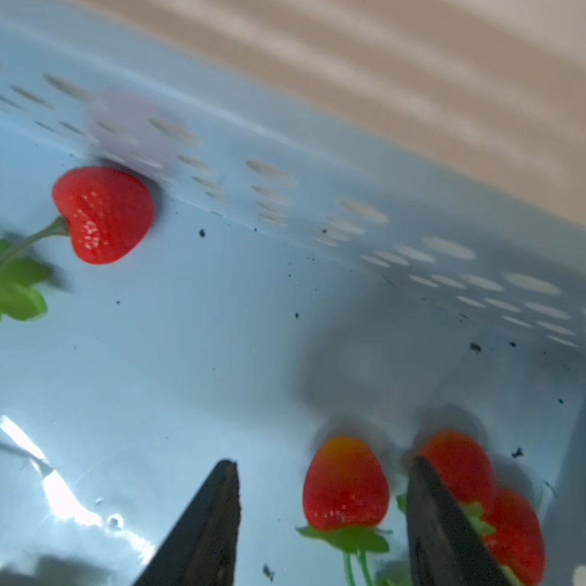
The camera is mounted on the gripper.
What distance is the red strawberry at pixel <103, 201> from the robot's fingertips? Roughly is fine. about 9cm
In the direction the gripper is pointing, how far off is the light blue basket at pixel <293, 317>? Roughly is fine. about 5cm
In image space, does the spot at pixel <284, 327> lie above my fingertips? yes
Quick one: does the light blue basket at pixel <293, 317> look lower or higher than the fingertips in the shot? higher
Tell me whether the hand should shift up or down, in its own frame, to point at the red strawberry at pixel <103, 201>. up
